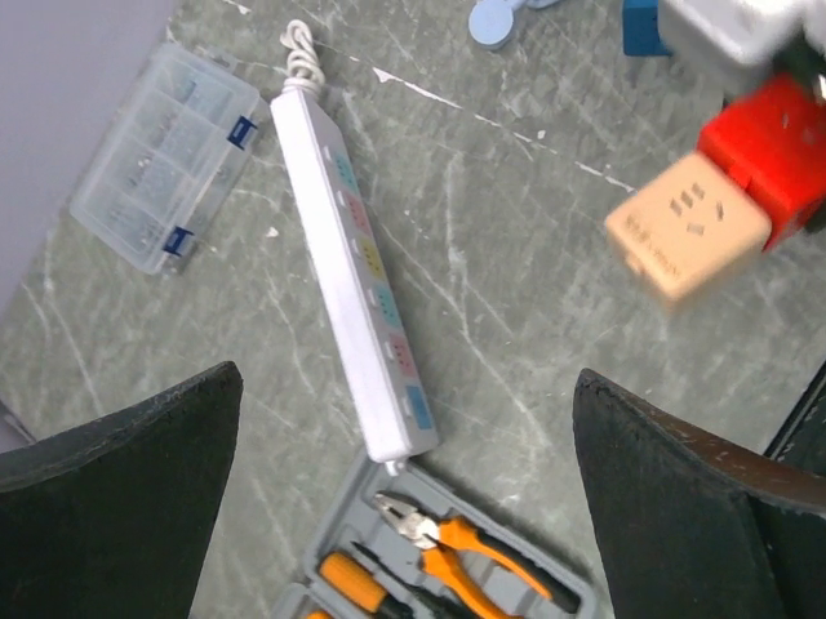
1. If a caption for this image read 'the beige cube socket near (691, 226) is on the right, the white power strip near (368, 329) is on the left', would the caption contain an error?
no
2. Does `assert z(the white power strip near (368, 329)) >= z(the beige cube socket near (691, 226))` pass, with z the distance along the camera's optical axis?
yes
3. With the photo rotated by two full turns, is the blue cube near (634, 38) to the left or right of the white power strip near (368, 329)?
right
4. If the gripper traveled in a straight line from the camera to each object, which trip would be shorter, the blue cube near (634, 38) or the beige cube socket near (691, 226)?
the beige cube socket
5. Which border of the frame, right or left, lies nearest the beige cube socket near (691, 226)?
right
